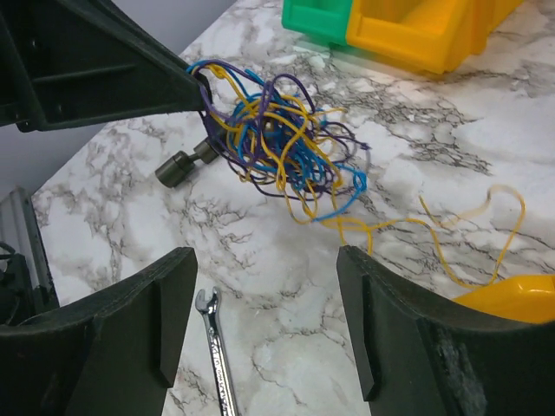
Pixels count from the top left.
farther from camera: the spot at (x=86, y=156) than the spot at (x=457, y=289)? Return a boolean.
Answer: true
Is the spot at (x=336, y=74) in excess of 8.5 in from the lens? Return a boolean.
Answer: true
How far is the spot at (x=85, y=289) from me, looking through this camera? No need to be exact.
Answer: ~15 in
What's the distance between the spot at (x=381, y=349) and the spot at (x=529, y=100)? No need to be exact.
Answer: ~11 in
